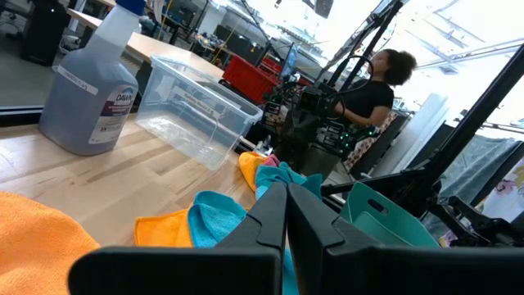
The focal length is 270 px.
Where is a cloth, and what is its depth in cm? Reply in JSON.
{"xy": [162, 230], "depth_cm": 34.2}
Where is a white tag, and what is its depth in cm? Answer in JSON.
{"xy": [86, 86], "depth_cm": 35.4}
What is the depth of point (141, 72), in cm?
157.8
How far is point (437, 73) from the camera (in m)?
4.88
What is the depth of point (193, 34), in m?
4.64
